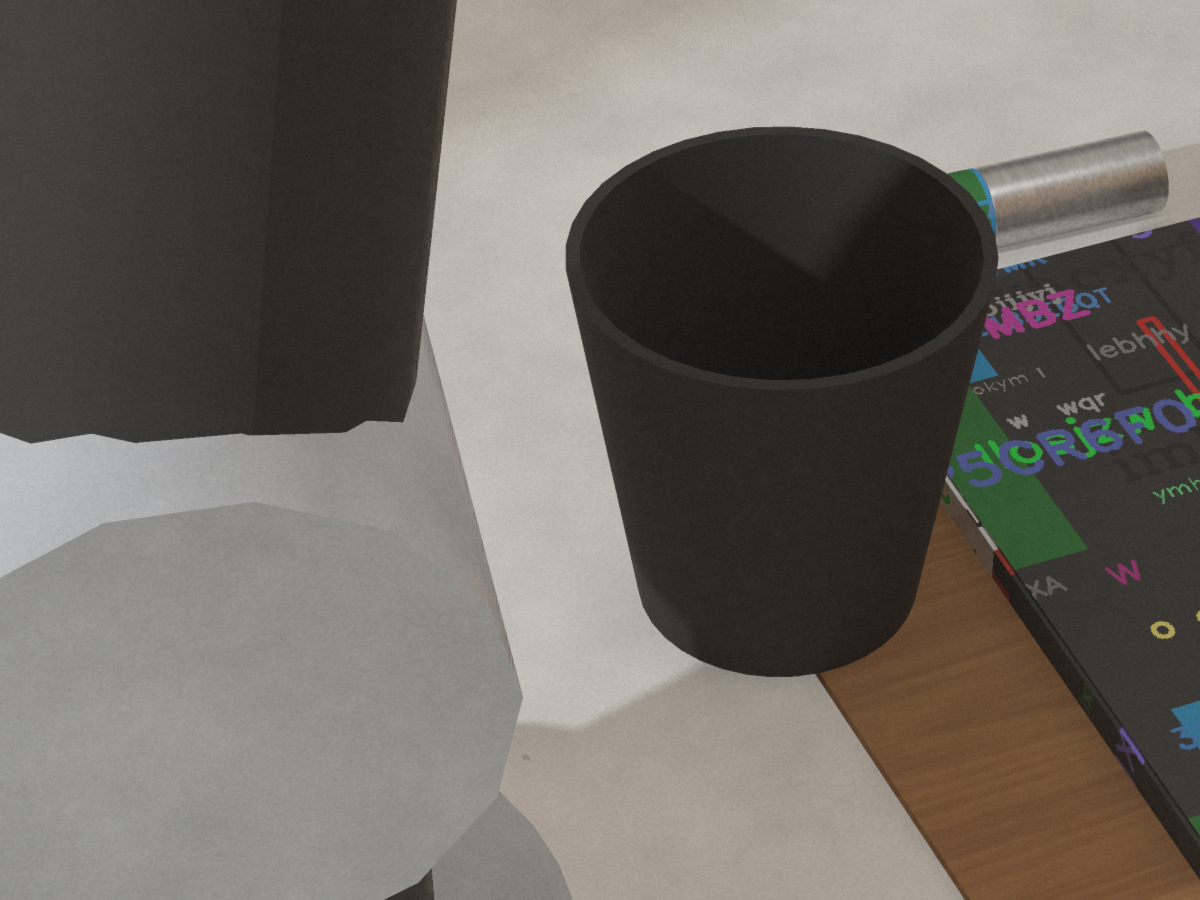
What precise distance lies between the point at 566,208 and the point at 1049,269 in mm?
127

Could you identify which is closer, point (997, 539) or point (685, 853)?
point (685, 853)

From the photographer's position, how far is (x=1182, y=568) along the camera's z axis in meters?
0.738

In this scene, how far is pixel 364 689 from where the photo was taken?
521 millimetres

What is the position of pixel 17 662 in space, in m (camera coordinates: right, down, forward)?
(-0.087, 0.032, 0.503)

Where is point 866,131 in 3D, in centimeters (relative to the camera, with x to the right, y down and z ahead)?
(7.0, -8.3, 88.5)

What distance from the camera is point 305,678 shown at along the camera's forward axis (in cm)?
51.7

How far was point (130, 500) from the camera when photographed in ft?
1.616

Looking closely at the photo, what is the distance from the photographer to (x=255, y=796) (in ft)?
1.742

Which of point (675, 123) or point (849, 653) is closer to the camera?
point (849, 653)

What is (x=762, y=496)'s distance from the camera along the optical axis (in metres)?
0.684

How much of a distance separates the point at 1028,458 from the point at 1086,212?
0.317 ft

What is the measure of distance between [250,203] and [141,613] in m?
0.067

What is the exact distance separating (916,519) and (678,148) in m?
0.094

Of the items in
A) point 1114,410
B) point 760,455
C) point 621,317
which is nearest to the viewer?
point 760,455

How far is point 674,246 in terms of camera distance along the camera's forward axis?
0.731m

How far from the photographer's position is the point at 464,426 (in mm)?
799
